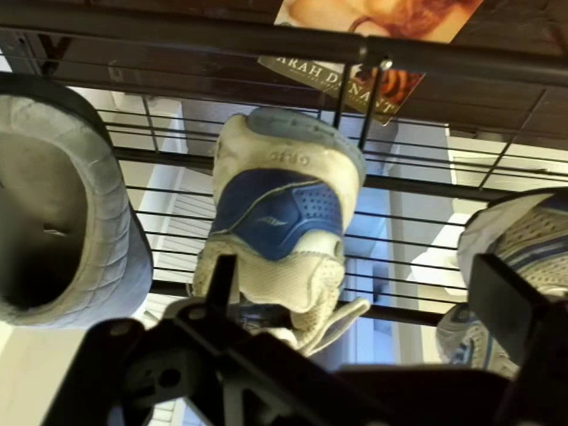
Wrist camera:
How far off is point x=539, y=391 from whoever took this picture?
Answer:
That's 0.078 m.
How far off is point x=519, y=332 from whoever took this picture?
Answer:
That's 0.132 m.
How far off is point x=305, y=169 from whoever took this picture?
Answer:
That's 0.234 m.
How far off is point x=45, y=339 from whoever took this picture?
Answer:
That's 1.122 m.
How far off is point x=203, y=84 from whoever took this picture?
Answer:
That's 0.598 m.
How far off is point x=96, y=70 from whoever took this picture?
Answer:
That's 0.610 m.
